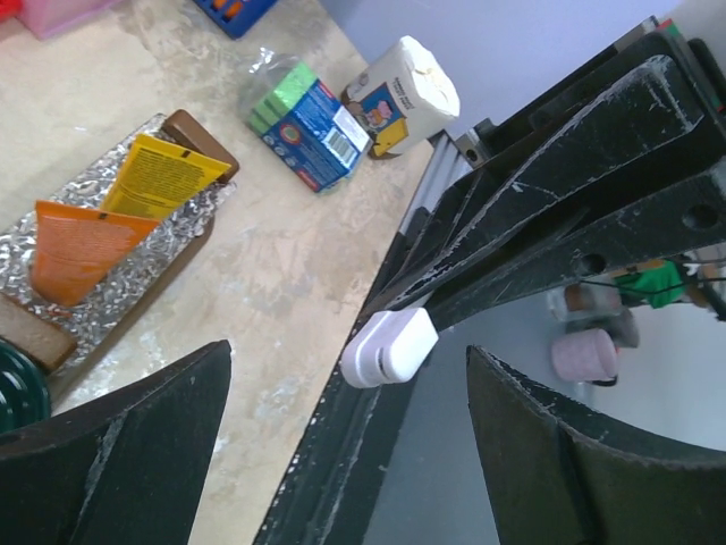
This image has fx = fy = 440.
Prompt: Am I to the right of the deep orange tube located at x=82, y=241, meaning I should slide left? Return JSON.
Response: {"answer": true}

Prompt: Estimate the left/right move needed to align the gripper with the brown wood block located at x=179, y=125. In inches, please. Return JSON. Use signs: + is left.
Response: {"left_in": 5.0}

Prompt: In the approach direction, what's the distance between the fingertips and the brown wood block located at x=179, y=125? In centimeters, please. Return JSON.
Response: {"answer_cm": 21.1}

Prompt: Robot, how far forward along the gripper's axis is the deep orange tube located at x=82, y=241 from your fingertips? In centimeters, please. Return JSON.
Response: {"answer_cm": 6.5}

